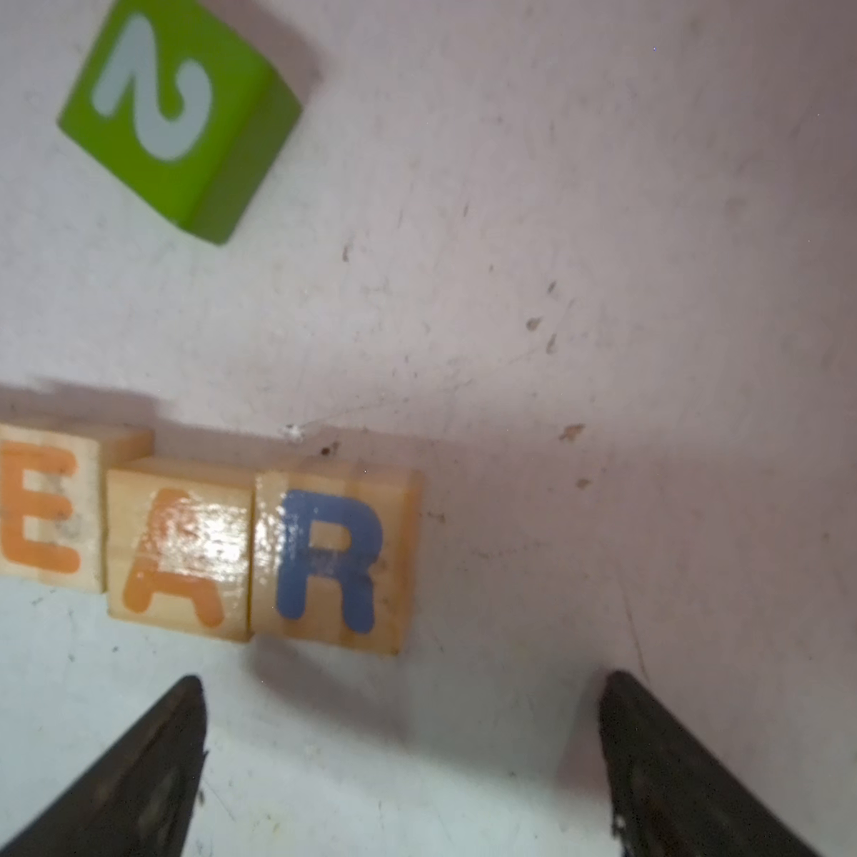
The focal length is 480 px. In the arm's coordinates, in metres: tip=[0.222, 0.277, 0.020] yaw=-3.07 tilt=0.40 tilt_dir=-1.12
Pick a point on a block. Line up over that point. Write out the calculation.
Block: pixel (178, 552)
Where the gripper would land: (424, 668)
Offset right in the image ≈ -0.047 m
Offset up in the image ≈ 0.027 m
Image right, in the arm's axes = (cos(yaw), sin(yaw)) = (cos(-3.07), sin(-3.07)) = (-0.997, -0.072)
Image up, in the arm's axes = (-sin(yaw), cos(yaw)) = (0.072, -0.997)
Move = offset right · image right + offset up · image up = -0.047 · (-0.997, -0.072) + 0.027 · (0.072, -0.997) = (0.049, -0.024) m
Target = tip + move = (0.222, 0.277) + (0.049, -0.024) = (0.271, 0.253) m
Distance to move = √(0.049² + (-0.024)²) = 0.055 m
Lined up to begin with (within 0.02 m)? 0.055 ≥ 0.02, so no
